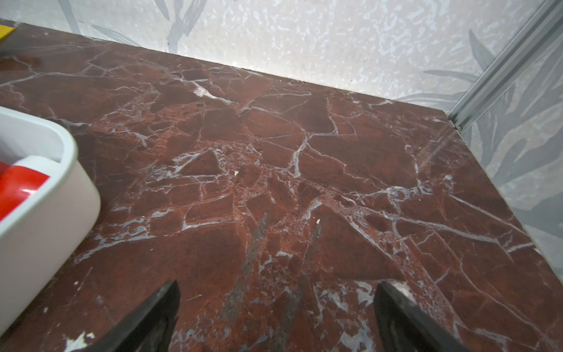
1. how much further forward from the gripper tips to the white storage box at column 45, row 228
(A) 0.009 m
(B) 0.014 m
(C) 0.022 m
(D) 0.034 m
D
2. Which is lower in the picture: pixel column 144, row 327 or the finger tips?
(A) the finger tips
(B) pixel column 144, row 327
B
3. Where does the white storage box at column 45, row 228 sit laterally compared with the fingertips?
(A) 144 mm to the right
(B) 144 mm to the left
B
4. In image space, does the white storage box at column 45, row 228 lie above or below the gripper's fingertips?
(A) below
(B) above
B
